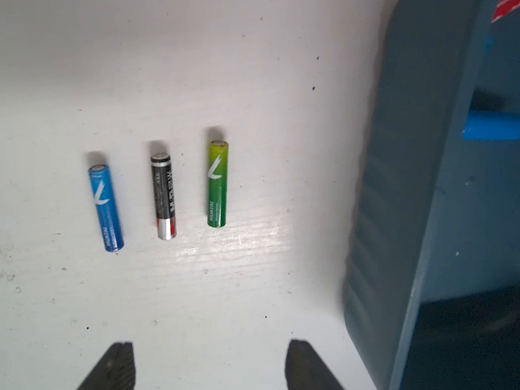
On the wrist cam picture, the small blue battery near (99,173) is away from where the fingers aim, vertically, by 2 centimetres up.
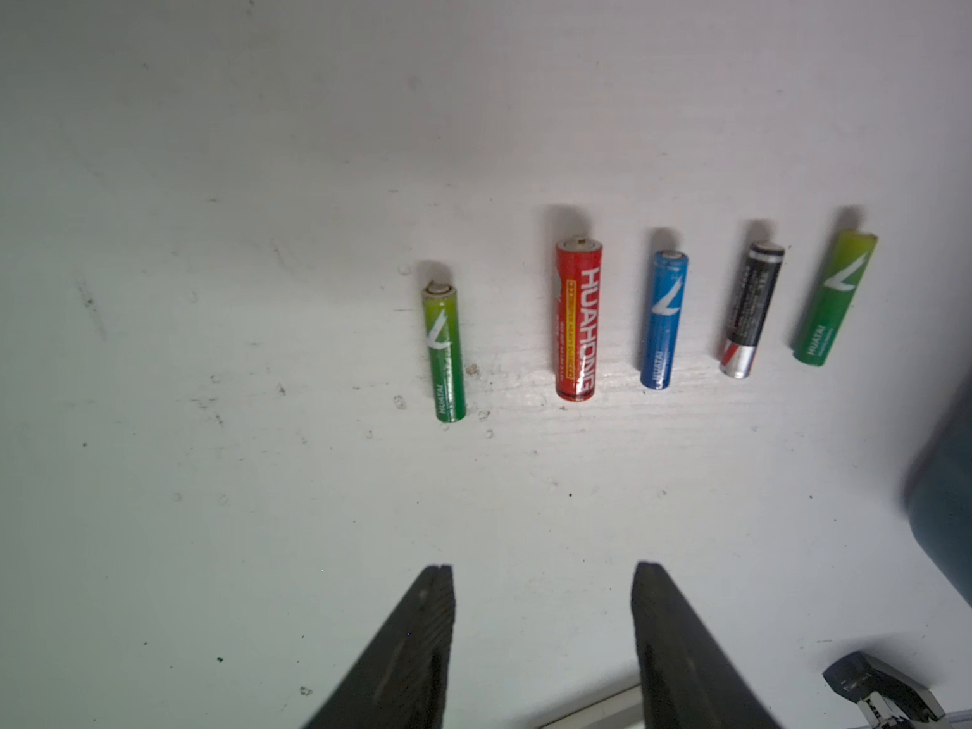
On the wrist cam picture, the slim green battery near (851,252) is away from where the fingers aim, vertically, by 5 centimetres up.
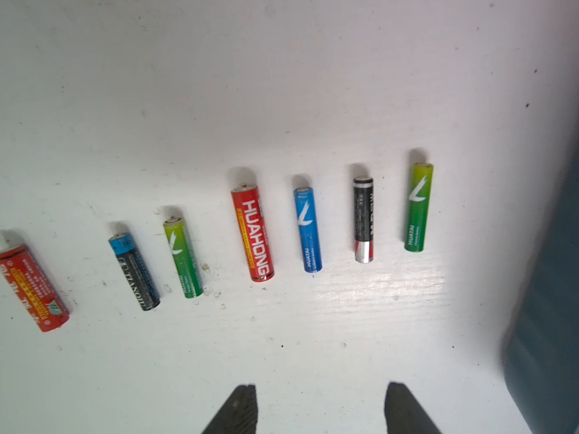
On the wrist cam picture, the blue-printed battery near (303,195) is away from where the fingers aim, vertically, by 4 centimetres up.
